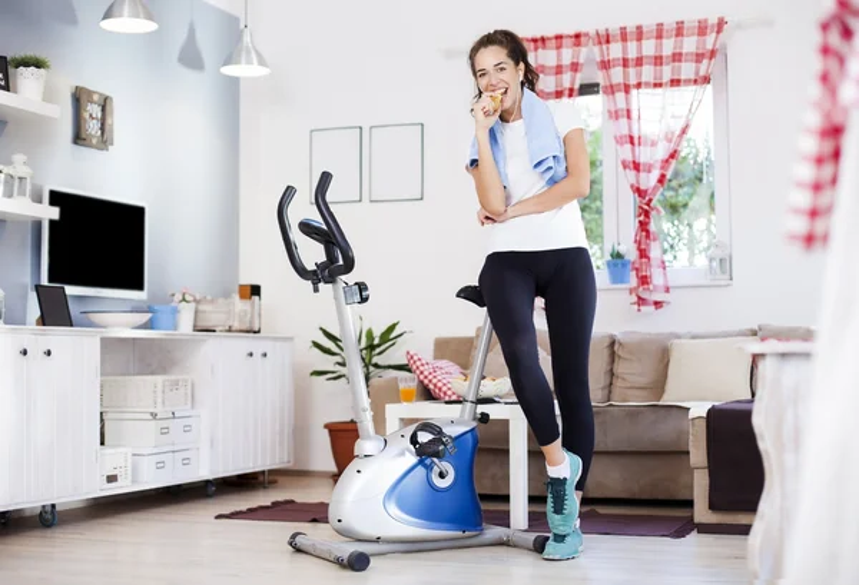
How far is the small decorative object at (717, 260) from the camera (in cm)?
557.4
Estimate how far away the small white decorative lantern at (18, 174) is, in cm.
453.9
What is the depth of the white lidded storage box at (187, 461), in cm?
504.9
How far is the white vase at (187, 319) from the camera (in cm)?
539.5
